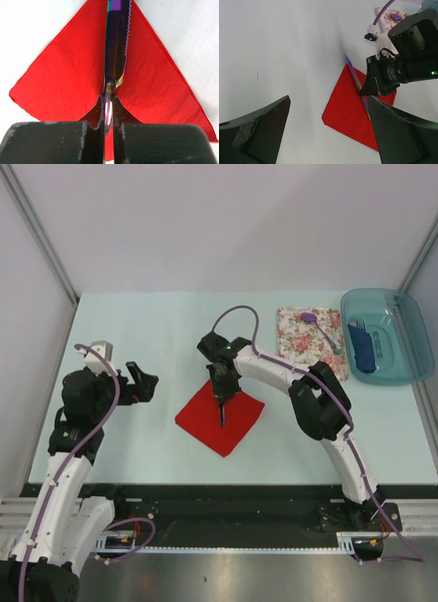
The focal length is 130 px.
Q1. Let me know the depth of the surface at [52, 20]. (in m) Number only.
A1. 0.120

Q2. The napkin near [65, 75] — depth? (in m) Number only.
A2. 0.153

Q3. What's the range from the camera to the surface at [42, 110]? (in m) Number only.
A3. 0.197

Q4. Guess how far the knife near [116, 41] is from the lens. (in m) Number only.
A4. 0.108

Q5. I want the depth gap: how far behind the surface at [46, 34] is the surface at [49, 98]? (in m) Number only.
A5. 0.051

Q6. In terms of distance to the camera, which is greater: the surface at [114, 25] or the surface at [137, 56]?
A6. surface at [137, 56]

